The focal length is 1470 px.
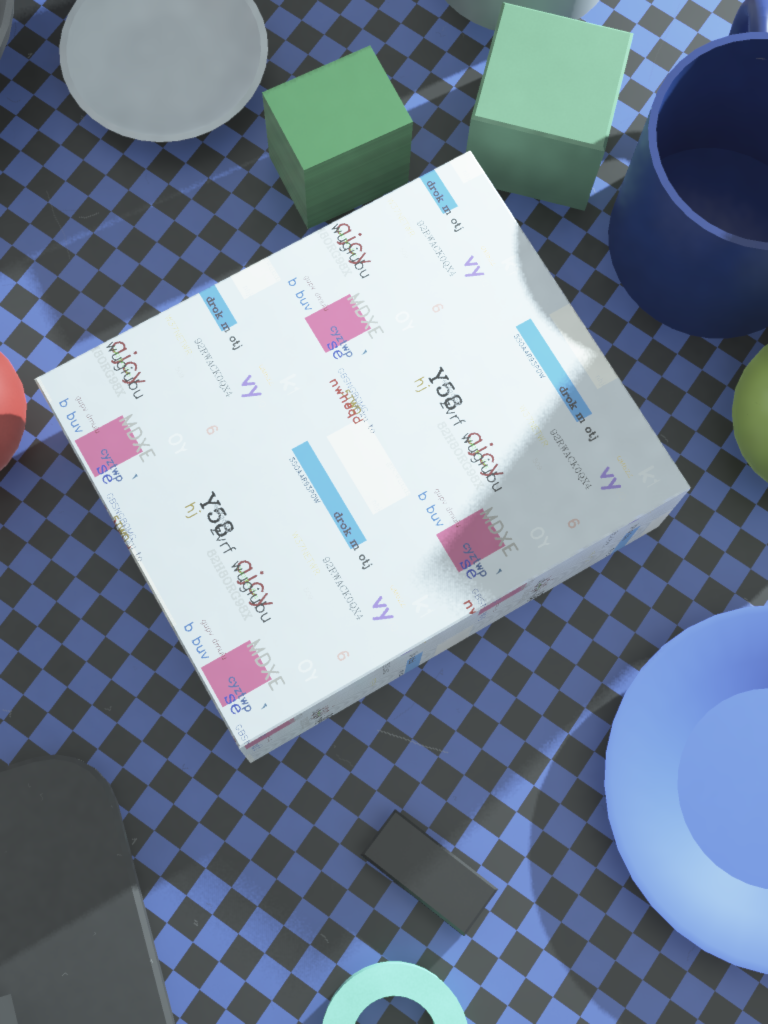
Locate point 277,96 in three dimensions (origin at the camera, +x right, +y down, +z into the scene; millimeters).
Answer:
(-43, -168, 592)

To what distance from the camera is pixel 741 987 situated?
0.561 meters

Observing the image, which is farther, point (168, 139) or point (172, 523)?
point (168, 139)

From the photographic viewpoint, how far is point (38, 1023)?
0.543 m

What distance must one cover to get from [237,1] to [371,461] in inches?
9.31

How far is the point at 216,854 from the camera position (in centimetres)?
57.0

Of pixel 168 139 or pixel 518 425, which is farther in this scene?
pixel 168 139

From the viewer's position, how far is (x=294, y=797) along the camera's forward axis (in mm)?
576

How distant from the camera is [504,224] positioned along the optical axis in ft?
1.874

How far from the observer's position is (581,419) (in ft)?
1.811

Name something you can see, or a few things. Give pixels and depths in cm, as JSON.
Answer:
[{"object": "box", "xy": [361, 452], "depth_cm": 54.7}, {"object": "bowl", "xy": [163, 63], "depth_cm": 65.0}]

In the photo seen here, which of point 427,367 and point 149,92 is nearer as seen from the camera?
point 427,367

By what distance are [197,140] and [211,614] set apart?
23.2 cm

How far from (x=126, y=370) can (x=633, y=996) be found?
30.6 cm

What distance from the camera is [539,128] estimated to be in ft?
1.932

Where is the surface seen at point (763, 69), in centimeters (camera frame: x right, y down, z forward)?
(15.1, -17.6, 58.3)

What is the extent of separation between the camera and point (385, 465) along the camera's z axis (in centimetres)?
54.6

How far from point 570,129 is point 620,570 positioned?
179mm
